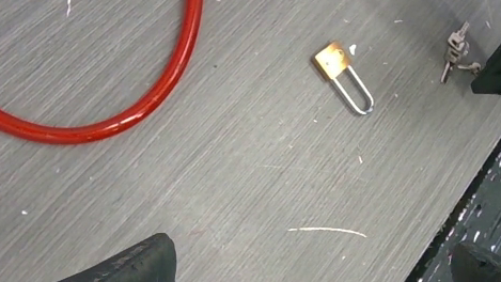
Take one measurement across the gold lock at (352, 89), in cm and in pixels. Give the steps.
Physical size ≈ 7.4 cm
Edge pixels: (324, 48), (368, 113)
Size in pixels = √((368 - 324)² + (113 - 48)²) = 78 px
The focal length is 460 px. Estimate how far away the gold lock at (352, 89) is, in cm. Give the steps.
Depth = focal length × physical size / size in pixels = 460 × 7.4 / 78 = 43.6 cm
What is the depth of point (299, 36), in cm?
41.9
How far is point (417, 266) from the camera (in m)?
0.470
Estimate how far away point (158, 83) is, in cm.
35.5
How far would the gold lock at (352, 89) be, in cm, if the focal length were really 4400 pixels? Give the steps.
Depth = focal length × physical size / size in pixels = 4400 × 7.4 / 78 = 417.4 cm
